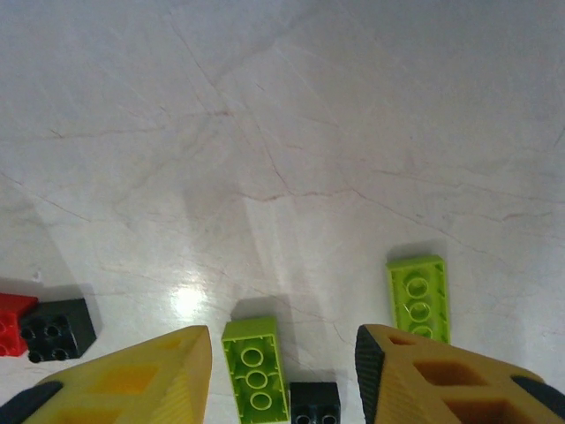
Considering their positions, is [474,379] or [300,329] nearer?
[474,379]

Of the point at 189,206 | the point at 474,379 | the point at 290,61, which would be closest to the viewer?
the point at 474,379

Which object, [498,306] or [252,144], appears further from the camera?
[498,306]

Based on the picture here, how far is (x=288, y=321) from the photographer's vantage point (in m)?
0.222

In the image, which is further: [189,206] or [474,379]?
[189,206]

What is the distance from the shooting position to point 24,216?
0.210 m

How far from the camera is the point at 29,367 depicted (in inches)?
9.35

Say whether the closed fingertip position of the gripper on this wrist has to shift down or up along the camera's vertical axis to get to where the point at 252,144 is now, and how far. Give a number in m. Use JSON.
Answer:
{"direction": "up", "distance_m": 0.074}

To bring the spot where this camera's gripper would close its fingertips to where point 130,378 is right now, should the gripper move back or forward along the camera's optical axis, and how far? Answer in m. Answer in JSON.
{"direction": "back", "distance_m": 0.021}

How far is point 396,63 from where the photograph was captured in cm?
18.1

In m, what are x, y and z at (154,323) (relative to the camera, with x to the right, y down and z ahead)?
(-0.081, 0.072, 0.226)

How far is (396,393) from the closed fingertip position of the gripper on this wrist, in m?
0.035

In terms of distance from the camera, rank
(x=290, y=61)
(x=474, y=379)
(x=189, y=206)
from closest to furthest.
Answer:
(x=474, y=379) → (x=290, y=61) → (x=189, y=206)

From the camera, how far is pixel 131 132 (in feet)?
0.639

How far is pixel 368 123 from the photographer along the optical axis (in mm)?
190

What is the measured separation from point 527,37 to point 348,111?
3.82 inches

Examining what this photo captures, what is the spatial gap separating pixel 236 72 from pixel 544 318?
23.9 cm

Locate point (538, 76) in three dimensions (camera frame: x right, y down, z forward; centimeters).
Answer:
(13.7, -7.2, 18.1)

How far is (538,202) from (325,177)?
0.124 m

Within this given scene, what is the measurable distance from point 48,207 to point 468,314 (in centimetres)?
26.7

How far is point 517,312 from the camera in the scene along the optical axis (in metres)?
0.216

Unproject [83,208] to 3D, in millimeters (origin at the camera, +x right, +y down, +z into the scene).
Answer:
(-117, -3, 207)

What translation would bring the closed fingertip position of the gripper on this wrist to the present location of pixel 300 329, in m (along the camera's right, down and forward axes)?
(0.013, 0.040, 0.131)

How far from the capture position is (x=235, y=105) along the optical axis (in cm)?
18.9

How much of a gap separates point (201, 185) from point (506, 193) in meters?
0.175

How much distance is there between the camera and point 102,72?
0.187 m

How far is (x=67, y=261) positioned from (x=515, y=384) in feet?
0.767
